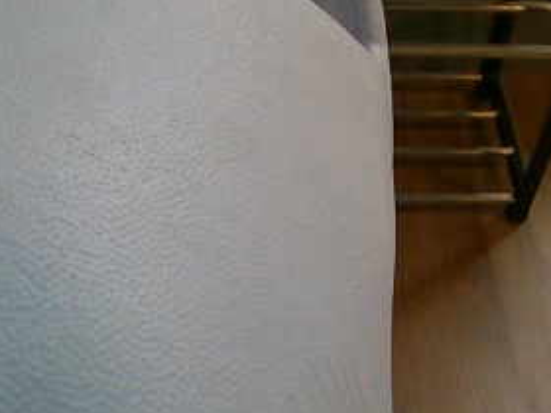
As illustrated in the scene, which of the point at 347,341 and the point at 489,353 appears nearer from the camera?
the point at 347,341

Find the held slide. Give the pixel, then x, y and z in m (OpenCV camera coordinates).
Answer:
(22, 201), at (-0.019, 0.000, 0.058)

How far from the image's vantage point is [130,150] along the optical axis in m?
0.063

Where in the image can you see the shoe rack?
(538,46)

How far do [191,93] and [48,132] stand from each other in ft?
0.043

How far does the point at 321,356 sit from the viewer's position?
6.7 centimetres

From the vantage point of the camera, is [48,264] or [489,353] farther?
[489,353]

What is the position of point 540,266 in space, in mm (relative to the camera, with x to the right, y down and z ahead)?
(243, 55, 710)

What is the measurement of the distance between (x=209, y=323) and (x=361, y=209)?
26 millimetres

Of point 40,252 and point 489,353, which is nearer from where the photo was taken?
point 40,252

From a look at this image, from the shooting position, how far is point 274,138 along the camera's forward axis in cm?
7.2

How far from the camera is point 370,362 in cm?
7.5

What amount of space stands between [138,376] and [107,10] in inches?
1.26

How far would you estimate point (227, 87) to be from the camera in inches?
2.81

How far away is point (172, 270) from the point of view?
60 millimetres

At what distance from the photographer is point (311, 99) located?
0.080 metres

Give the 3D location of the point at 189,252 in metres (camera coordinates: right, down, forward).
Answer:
(-0.007, 0.004, 0.061)

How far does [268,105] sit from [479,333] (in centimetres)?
62.3

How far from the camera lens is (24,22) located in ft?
0.217
